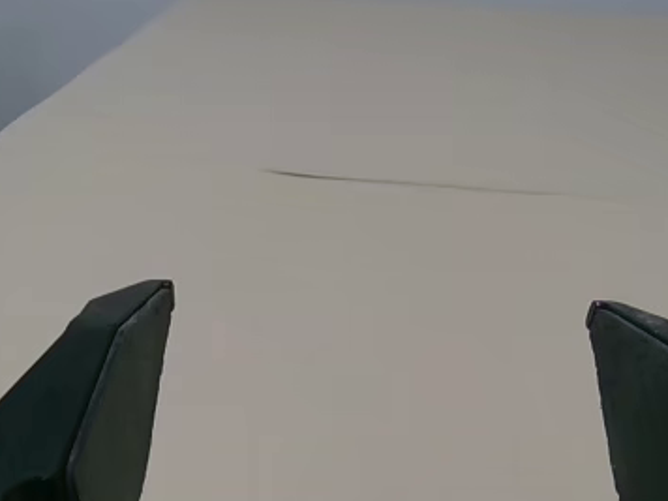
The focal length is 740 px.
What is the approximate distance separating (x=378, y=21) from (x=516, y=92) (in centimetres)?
26.5

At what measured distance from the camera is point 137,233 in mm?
361

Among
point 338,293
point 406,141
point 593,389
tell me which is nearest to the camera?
point 593,389

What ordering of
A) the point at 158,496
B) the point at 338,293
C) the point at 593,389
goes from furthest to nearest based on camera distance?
the point at 338,293, the point at 593,389, the point at 158,496

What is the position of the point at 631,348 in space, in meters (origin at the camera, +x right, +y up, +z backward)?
(0.042, -0.014, -0.105)

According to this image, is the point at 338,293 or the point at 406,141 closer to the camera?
the point at 338,293

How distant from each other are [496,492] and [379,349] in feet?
0.254

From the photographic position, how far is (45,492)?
7.6 cm

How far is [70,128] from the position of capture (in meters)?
0.500

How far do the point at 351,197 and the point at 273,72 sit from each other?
0.822 feet

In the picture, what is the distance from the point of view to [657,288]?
31.4cm

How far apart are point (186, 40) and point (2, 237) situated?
1.332ft

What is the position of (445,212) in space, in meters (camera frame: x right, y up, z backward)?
(0.057, 0.019, -0.381)

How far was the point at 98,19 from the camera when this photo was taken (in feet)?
4.260

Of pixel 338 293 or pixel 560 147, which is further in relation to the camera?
pixel 560 147

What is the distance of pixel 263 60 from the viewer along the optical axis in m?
0.643

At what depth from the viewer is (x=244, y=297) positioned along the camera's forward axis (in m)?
0.310

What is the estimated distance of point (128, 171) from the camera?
1.419 feet

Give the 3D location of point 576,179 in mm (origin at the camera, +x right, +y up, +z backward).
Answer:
(135, 39, -417)

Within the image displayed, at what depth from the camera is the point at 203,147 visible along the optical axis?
1.529ft

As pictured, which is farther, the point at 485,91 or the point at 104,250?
the point at 485,91

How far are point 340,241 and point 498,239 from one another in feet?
0.246

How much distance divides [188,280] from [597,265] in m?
0.181
